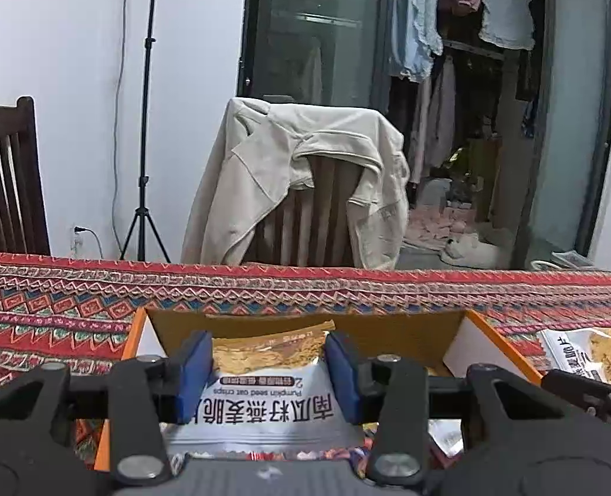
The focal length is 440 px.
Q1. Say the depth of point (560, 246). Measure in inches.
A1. 100

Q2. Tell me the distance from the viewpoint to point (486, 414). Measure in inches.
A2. 3

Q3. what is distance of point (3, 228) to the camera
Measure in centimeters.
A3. 81

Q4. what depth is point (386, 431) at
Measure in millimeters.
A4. 73

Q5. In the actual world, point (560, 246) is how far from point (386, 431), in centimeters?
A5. 299

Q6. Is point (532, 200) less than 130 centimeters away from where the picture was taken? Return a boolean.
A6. false

